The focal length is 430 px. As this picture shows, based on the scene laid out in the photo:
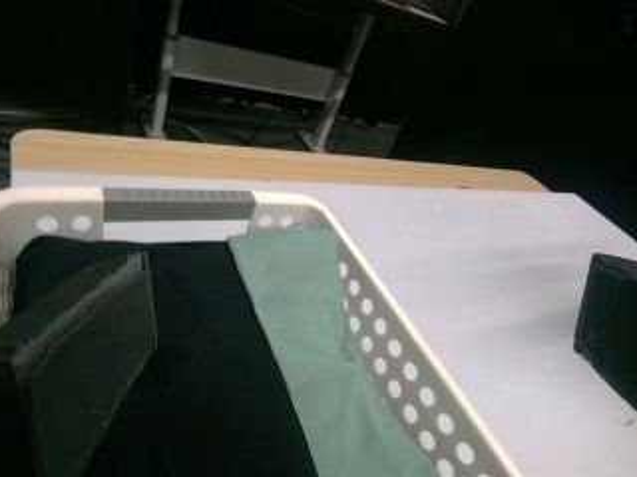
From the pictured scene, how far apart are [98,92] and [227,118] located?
733 mm

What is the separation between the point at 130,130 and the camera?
66.27 inches

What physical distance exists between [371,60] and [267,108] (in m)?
0.636

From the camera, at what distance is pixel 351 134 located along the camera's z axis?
7.984 feet

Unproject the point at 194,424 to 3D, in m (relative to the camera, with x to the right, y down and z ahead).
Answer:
(-0.047, 0.070, 0.162)

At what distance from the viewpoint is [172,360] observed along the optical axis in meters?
0.173

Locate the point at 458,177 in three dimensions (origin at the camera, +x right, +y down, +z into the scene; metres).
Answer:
(0.220, -0.095, 0.671)

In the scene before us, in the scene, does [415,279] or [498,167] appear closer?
[415,279]

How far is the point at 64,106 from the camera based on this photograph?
1.431 metres

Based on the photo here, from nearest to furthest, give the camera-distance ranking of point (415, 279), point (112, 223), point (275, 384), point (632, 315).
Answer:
point (632, 315) < point (275, 384) < point (112, 223) < point (415, 279)

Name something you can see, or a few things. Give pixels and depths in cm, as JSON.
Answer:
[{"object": "pale green cloth", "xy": [303, 317], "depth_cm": 21.0}, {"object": "grey handle strip", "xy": [178, 203], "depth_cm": 23.0}, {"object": "black cloth", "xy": [192, 368], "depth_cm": 17.2}]

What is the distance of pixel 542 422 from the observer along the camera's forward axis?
1.001 ft

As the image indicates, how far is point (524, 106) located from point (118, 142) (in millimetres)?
1579

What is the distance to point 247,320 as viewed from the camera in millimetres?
187

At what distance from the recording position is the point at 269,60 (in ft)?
5.759

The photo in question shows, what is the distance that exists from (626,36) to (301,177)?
137.8cm

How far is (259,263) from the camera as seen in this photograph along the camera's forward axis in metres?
0.209

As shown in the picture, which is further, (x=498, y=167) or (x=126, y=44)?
(x=498, y=167)
